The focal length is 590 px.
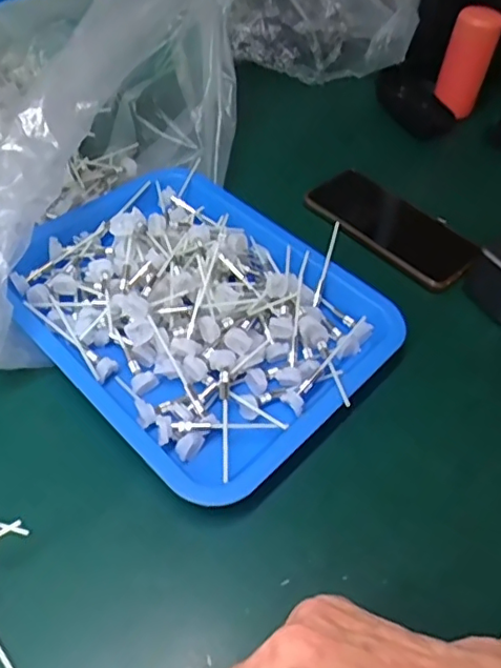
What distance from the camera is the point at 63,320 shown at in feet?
1.425

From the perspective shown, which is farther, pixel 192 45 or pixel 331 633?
pixel 192 45

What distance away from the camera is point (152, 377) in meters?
0.419

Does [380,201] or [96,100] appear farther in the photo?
[380,201]

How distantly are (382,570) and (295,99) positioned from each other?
0.588 metres

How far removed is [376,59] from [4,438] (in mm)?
622

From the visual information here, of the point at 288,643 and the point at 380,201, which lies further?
the point at 380,201

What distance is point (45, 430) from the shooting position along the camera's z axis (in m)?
0.416

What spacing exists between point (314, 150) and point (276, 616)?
1.907 ft

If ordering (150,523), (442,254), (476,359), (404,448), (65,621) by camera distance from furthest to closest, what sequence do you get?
(442,254) → (476,359) → (404,448) → (150,523) → (65,621)

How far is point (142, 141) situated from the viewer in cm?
57.8

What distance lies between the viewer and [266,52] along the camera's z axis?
74.8cm

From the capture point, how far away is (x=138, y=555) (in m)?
0.364

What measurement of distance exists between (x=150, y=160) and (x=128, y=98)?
65 millimetres

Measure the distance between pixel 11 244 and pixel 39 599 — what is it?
0.700 feet

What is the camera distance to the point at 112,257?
45.9 cm

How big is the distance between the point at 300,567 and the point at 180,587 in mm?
72

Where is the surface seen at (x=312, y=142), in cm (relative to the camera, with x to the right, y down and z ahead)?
(8.2, -25.4, 76.3)

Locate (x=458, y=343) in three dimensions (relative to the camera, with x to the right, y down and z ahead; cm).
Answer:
(17.0, 0.7, 49.2)

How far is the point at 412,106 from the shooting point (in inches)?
28.57

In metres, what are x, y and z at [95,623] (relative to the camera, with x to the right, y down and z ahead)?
(-0.086, 0.159, 0.340)

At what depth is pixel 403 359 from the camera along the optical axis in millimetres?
476

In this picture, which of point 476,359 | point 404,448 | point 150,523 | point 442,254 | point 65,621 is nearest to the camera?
point 65,621
